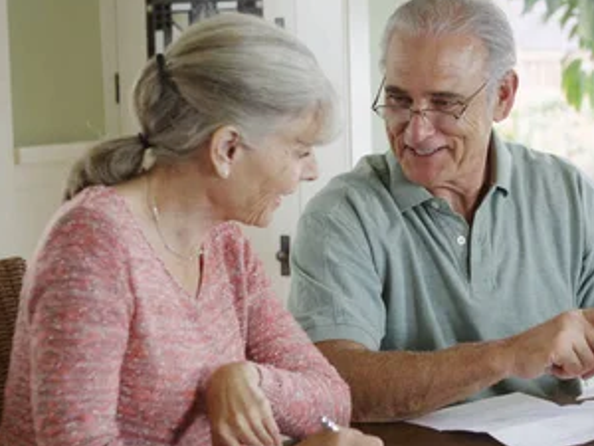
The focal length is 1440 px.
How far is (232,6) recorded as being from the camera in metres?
3.79

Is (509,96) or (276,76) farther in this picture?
(509,96)

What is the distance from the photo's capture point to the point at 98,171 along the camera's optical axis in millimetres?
1858

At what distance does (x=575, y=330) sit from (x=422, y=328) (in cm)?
40

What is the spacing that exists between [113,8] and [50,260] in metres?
2.39

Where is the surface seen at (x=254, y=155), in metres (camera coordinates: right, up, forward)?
(-0.05, 0.09, 1.86)

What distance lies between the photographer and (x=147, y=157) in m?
1.86

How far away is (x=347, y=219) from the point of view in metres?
2.38

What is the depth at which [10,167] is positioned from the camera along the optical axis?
3.69 metres

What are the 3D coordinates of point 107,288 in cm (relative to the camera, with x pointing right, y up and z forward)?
(-22, -8, 171)

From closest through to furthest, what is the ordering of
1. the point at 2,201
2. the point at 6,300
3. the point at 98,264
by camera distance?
the point at 98,264, the point at 6,300, the point at 2,201

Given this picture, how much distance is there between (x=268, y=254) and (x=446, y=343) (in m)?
1.41

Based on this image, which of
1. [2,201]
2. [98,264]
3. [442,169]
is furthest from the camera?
[2,201]

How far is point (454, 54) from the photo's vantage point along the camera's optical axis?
2.37m

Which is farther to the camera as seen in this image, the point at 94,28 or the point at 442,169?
the point at 94,28

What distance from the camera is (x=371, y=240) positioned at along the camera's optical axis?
7.84 feet

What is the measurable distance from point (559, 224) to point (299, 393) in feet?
2.50

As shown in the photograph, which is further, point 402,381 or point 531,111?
point 531,111

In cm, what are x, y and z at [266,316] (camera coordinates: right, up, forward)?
(-4, -13, 205)

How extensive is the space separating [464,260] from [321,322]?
0.32 meters

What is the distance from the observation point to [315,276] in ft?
7.63

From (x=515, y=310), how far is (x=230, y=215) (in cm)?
72

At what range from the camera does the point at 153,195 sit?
73.5 inches
